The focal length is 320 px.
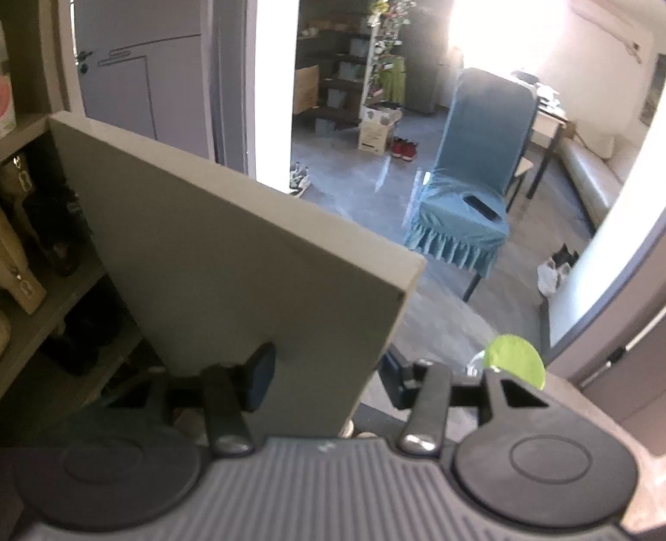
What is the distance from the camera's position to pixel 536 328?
1.314 meters

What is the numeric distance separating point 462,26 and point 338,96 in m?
1.689

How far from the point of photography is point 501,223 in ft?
3.677

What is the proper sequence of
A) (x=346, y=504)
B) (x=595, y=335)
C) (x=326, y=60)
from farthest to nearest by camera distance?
(x=326, y=60) → (x=595, y=335) → (x=346, y=504)

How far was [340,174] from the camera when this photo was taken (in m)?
2.069

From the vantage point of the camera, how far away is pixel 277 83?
3.822 feet

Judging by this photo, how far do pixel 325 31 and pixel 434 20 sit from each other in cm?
111.6

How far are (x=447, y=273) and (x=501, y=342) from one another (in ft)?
1.831

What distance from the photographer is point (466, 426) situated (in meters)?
0.976

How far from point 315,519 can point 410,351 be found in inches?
47.74

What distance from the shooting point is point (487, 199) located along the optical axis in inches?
48.59

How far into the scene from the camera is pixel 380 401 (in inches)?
40.34

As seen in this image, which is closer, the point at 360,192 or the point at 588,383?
the point at 588,383

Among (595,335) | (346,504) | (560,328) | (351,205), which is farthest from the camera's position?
(351,205)

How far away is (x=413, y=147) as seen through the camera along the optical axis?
7.438 ft

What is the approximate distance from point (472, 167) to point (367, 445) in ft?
4.922

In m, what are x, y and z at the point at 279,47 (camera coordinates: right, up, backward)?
(-0.207, 0.894, -1.044)

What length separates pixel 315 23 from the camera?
225.7 cm

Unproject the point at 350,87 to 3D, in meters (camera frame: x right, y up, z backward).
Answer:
(0.156, 1.531, -2.371)

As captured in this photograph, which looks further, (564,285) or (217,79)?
(564,285)

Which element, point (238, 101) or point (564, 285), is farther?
point (564, 285)

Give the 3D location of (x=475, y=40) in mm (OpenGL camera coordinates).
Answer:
(1503, 2413, -2475)

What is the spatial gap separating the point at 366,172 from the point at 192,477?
219.6 cm
